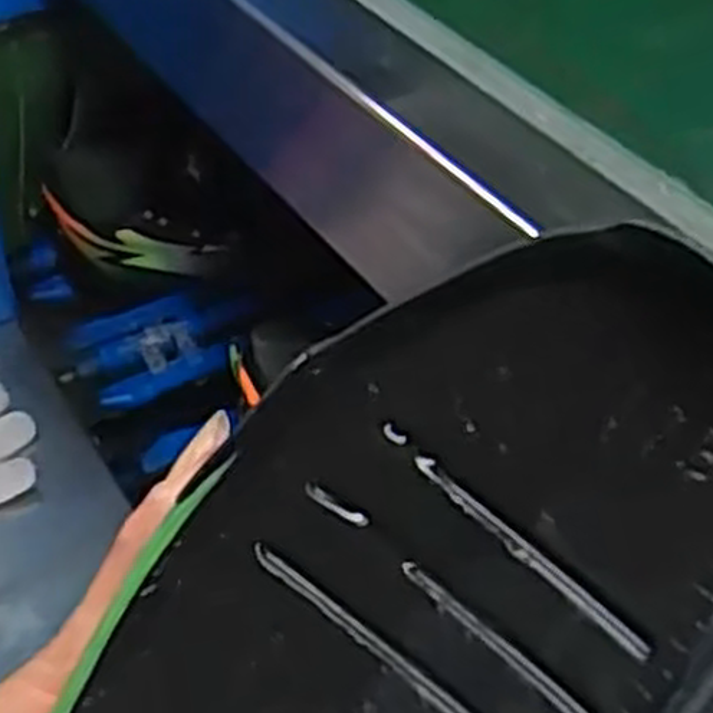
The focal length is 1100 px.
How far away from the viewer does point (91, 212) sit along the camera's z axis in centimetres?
83.8

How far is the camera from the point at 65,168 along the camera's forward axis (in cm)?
83.2

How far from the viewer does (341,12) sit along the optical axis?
42.0cm

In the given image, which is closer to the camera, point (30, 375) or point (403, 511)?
point (403, 511)

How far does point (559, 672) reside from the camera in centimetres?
20.3

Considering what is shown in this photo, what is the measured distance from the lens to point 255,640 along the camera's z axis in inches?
8.98

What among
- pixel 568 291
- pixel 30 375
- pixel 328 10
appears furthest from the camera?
pixel 30 375

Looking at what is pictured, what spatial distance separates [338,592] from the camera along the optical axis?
0.743 ft

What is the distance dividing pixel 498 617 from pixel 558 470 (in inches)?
1.16

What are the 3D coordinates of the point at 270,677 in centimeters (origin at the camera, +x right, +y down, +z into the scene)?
(-1.8, 6.4, 22.6)

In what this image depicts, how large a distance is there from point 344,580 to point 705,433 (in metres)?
0.076

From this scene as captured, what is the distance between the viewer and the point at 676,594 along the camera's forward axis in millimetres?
192

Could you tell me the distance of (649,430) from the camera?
0.656 feet

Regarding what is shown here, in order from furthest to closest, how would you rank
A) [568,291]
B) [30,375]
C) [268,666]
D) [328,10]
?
1. [30,375]
2. [328,10]
3. [268,666]
4. [568,291]

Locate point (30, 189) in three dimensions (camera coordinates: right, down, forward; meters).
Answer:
(-0.259, -0.133, 0.854)

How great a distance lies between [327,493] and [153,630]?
0.154ft

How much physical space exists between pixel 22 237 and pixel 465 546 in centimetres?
71.0

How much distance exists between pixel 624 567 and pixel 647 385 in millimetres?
32

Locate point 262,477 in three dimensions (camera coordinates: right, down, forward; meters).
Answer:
(-0.020, 0.025, 0.229)

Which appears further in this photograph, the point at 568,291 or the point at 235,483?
the point at 235,483

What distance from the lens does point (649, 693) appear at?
0.191 meters

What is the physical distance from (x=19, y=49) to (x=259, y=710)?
61.8 centimetres
